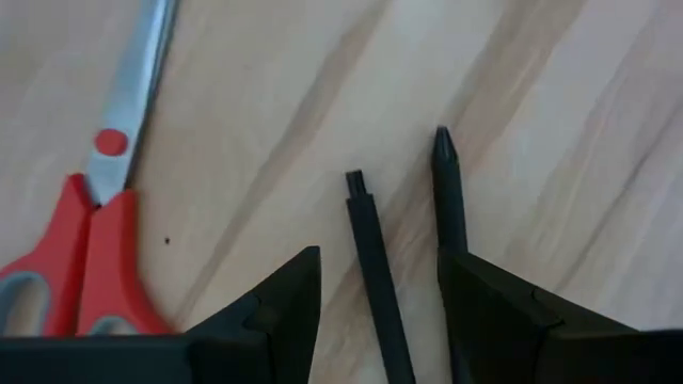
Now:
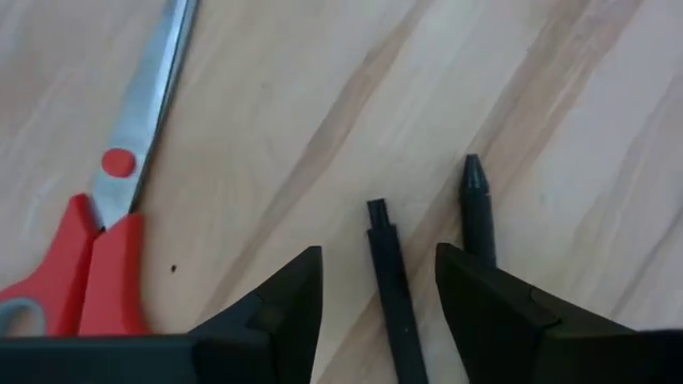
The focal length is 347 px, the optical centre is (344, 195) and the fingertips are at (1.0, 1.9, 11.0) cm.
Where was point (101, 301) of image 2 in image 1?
[101, 271]
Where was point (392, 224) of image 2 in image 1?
[369, 193]
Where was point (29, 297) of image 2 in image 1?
[33, 267]
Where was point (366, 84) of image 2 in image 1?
[342, 64]
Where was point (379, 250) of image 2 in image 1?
[357, 217]
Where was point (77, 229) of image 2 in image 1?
[75, 205]
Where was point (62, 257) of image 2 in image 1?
[62, 231]
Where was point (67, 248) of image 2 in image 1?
[67, 222]
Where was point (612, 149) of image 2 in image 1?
[572, 119]
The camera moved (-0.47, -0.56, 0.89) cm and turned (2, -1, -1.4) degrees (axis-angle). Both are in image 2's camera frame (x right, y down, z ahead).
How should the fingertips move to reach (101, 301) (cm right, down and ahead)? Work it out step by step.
Same point in image 1: (101, 271)
Lens distortion: small
Corrected for the turn = (101, 271) rotated by (-2, 1, 1.4) degrees = (106, 277)
Shift in y = 277 - 301 = -24 px
Pixels from centre = 277 - 195 = 82 px
Depth = (focal length * move down - pixels from centre * move ahead) / shift = (347 * (-0.56) - 82 * 0.89) / (-24) = (-194.32 - 72.98) / (-24) = -267.3 / (-24) = 11.1 cm
Right of the camera = (x - centre x) * depth / focal length = (101 - 344) * 11.1 / 347 = -7.8 cm
Down from the camera = (y - centre y) * depth / focal length = (301 - 195) * 11.1 / 347 = 3.4 cm
Offset = (right, down, depth) - fingertips = (-7.8, 3.4, 11.1) - (1.0, 1.9, 11.0) = (-8.8, 1.5, 0.1) cm
Is that point where the fingertips would close? no
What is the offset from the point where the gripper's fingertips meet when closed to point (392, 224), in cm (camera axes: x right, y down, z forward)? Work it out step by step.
Same point in image 1: (369, 193)
Lens distortion: small
Corrected for the turn = (369, 193) rotated by (-2, 1, 1.4) degrees = (375, 206)
Shift in y = 206 - 224 = -18 px
Pixels from centre = 206 - 195 = 11 px
Depth = (focal length * move down - pixels from centre * move ahead) / shift = (347 * (-0.56) - 11 * 0.89) / (-18) = (-194.32 - 9.79) / (-18) = -204.11 / (-18) = 11.3 cm
Right of the camera = (x - centre x) * depth / focal length = (392 - 344) * 11.3 / 347 = 1.6 cm
Down from the camera = (y - centre y) * depth / focal length = (224 - 195) * 11.3 / 347 = 0.9 cm
Offset = (right, down, depth) - fingertips = (1.6, 0.9, 11.3) - (1.0, 1.9, 11.0) = (0.6, -1.0, 0.3) cm
Is that point where the fingertips would close? maybe
